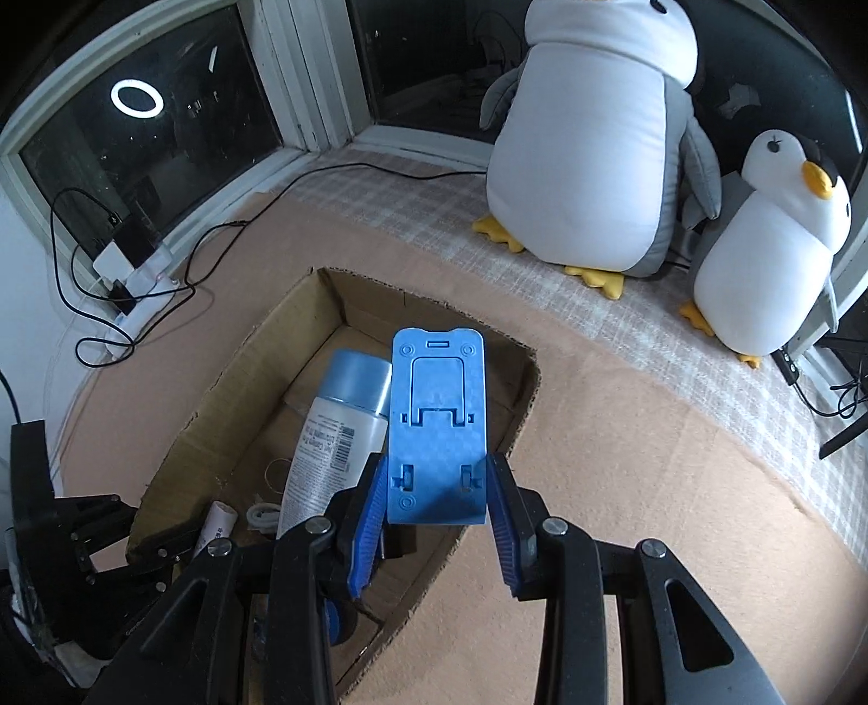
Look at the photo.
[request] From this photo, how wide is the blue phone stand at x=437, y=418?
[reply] I'd estimate 3.6 cm.
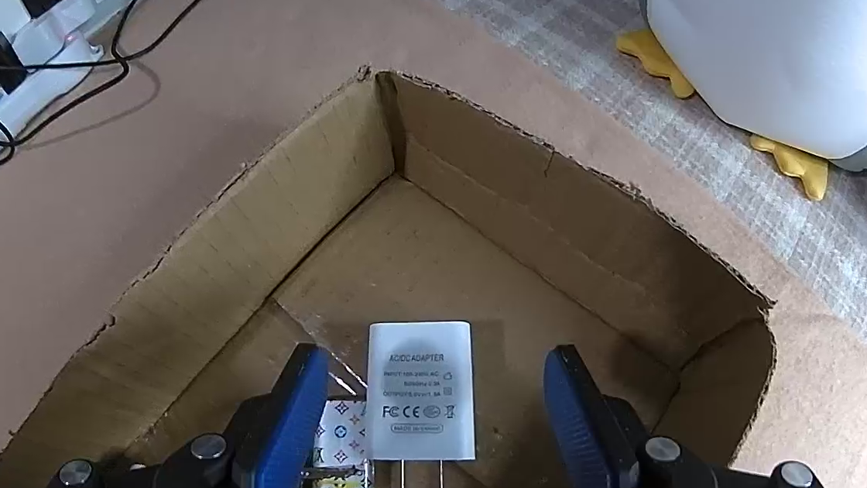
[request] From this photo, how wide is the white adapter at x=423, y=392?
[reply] I'd estimate 3.4 cm.
